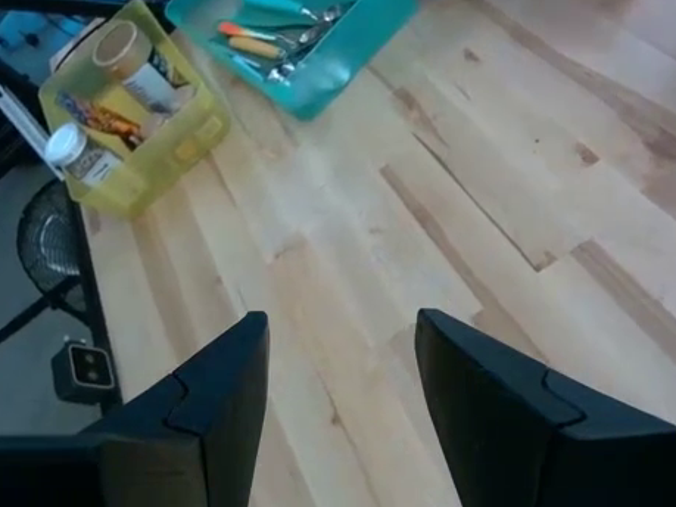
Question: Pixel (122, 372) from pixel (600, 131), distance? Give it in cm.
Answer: Roughly 46.1 centimetres.

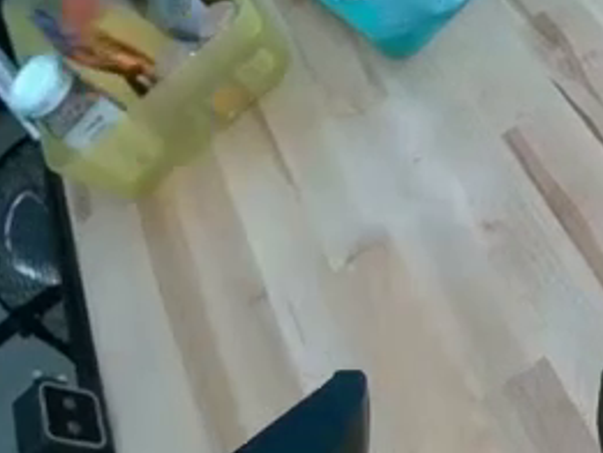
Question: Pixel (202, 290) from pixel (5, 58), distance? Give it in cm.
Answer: Roughly 33.5 centimetres.

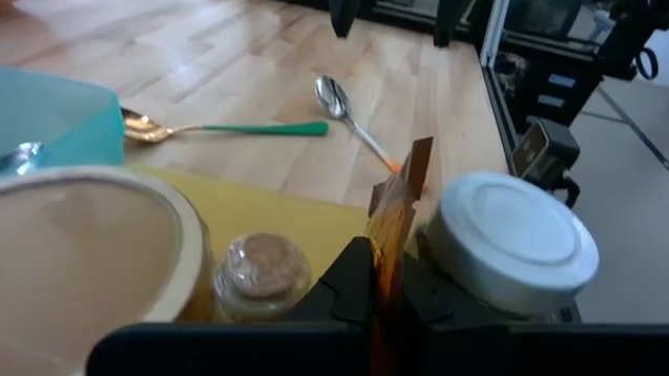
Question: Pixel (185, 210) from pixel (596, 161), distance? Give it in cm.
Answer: Roughly 259.2 centimetres.

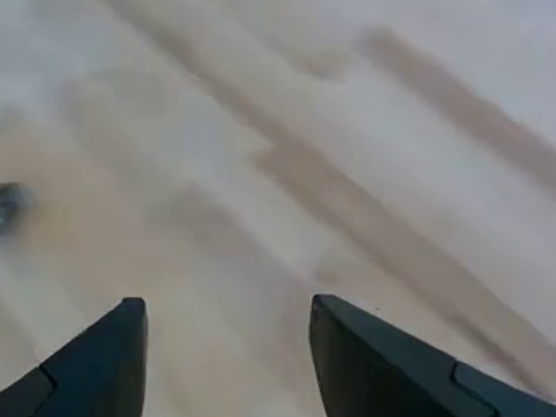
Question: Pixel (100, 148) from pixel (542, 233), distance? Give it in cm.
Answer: Roughly 24.0 centimetres.

